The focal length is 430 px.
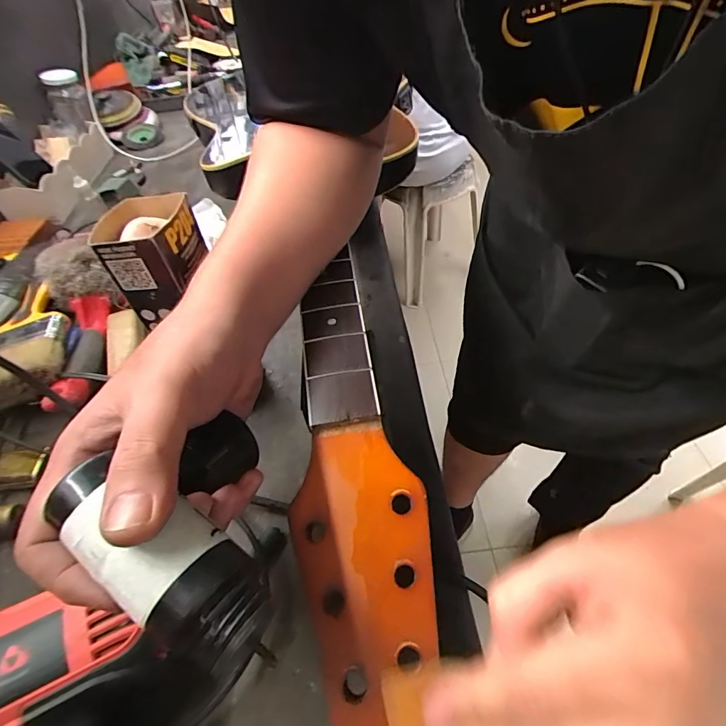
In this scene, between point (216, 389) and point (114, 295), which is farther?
point (114, 295)

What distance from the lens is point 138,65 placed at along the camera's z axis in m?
1.009

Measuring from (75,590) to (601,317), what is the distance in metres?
0.453

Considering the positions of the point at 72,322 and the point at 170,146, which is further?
the point at 170,146

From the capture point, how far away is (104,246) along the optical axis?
27.4 cm

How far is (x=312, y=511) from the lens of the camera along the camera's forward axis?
0.771 feet

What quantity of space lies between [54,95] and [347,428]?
0.916 metres

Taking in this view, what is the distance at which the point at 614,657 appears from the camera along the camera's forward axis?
0.148 meters

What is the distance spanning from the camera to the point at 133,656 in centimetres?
22.8

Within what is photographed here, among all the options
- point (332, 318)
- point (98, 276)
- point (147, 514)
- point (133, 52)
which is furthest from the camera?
point (133, 52)

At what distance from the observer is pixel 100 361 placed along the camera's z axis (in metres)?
0.448

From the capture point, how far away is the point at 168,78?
1082mm

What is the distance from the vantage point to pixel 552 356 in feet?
1.704

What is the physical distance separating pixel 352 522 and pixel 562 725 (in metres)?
0.118

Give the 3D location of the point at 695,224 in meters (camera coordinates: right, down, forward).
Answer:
(0.188, -0.079, 0.242)

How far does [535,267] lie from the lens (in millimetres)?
482

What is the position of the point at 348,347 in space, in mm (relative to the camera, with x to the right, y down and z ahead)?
(-10, -11, 294)

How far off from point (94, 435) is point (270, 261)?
0.147 m

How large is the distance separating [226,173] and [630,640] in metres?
0.627

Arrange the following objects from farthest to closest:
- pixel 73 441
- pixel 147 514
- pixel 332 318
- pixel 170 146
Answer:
pixel 170 146 → pixel 332 318 → pixel 73 441 → pixel 147 514

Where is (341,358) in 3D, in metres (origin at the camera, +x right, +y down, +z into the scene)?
(-0.015, -0.003, 0.289)

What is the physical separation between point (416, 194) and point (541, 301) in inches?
35.53

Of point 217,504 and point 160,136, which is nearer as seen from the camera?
point 217,504
